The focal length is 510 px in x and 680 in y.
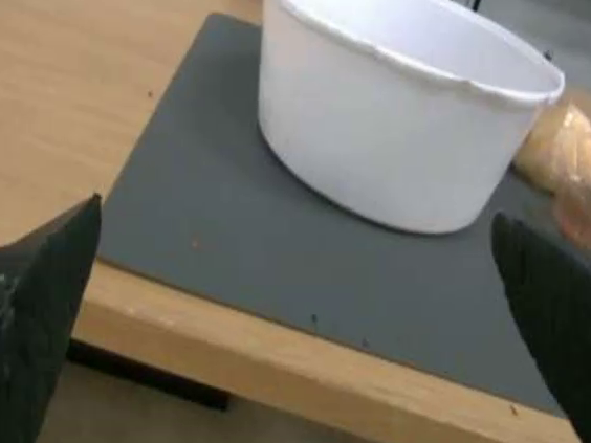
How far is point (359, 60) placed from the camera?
0.314 m

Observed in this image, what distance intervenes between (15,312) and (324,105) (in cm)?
27.0

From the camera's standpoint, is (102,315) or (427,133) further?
(427,133)

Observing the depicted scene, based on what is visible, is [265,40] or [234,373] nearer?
[234,373]

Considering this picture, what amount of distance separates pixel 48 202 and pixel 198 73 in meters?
0.209

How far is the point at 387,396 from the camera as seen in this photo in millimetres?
262

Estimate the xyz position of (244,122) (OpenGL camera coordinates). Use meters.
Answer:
(-0.043, 0.062, -0.422)

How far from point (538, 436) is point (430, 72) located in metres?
0.158

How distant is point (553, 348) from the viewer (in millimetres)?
109

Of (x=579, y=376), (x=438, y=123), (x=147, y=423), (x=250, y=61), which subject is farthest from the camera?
(x=147, y=423)

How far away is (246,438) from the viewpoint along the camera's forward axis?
118.4cm

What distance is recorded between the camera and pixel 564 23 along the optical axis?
3.011 metres

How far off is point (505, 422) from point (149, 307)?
0.189 m

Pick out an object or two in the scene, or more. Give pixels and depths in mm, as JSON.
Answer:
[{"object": "white bowl", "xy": [392, 90], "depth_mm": 316}]

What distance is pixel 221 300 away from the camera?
0.268m

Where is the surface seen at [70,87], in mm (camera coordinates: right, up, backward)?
(-176, 79, -385)

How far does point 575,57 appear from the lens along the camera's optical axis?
3.083m

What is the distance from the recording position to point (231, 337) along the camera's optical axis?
25.8cm
